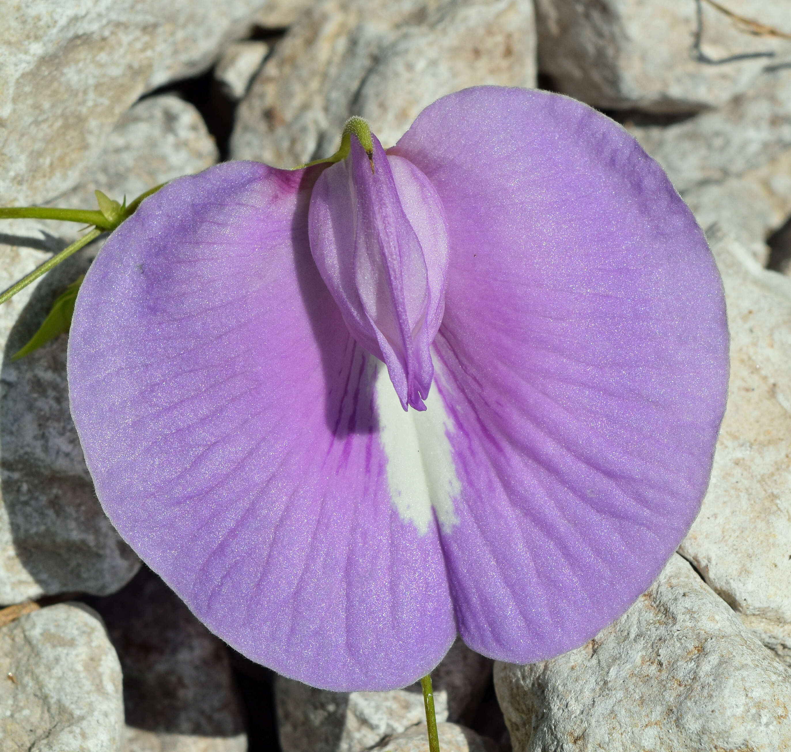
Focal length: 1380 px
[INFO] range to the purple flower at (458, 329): 9.8cm.
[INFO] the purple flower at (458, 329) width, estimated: 4.5cm.
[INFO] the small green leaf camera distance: 10.8cm.
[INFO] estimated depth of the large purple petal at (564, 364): 9.5cm.
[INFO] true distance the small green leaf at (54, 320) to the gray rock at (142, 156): 2.4cm.
